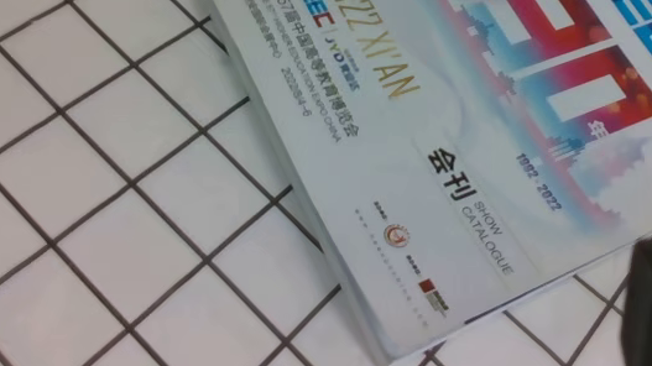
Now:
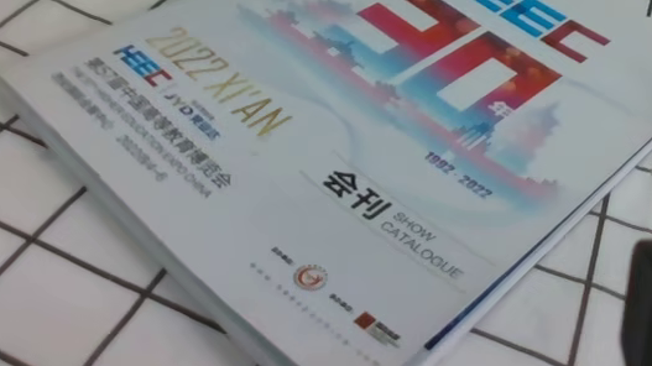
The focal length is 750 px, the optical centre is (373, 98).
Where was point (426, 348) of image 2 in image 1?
[464, 323]
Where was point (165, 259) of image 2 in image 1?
[294, 183]
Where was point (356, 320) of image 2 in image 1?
[421, 283]
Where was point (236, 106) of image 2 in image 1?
[378, 65]
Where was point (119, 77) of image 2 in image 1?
[294, 10]
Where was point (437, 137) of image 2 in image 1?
[533, 141]
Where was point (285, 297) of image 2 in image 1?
[373, 246]
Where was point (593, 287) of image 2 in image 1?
[612, 308]
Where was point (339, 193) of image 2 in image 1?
[438, 169]
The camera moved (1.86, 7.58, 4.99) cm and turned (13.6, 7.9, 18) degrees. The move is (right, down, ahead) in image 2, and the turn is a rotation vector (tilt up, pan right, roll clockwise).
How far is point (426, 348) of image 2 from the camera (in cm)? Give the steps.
In image 1: (464, 323)
Lens distortion: small
Without the rotation = (464, 323) rotated by (-13.6, -7.9, -18) degrees = (465, 500)
Parallax in y = 500 - 348 = 152 px
Pixels from centre = 500 - 98 = 402 px
Depth = (focal length * move down - pixels from centre * move ahead) / parallax = (750 * 7.58 - 402 * 4.99) / 152 = (5685 - 2005.98) / 152 = 3679.02 / 152 = 24.2 cm
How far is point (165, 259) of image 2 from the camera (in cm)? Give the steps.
In image 1: (294, 183)
Lens distortion: small
Without the rotation = (294, 183) rotated by (-13.6, -7.9, -18) degrees = (243, 413)
Parallax in y = 413 - 259 = 154 px
Pixels from centre = 413 - 98 = 315 px
Depth = (focal length * move down - pixels from centre * move ahead) / parallax = (750 * 7.58 - 315 * 4.99) / 154 = (5685 - 1571.85) / 154 = 4113.15 / 154 = 26.7 cm
